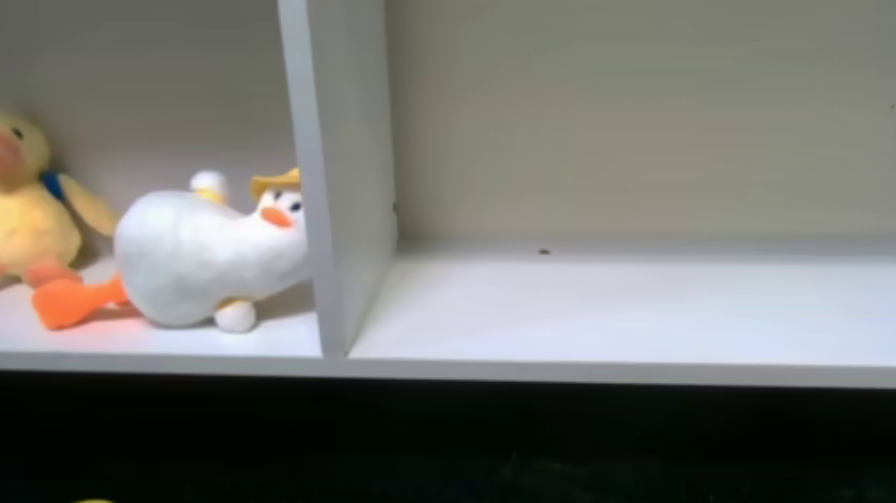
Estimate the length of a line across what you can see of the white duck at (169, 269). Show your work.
Real size ≈ 7.7 cm
Edge pixels: (167, 191), (172, 325)
Size in pixels = √((172 − 167)² + (325 − 191)²) = 134 px
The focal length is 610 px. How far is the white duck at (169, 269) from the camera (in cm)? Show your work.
Distance = focal length × real size ÷ size in pixels = 610 × 7.7 ÷ 134 = 35.1 cm
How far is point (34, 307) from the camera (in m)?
0.359
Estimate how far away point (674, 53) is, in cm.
41.4
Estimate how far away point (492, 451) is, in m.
0.388
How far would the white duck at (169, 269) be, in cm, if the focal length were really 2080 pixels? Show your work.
Distance = focal length × real size ÷ size in pixels = 2080 × 7.7 ÷ 134 = 119.5 cm
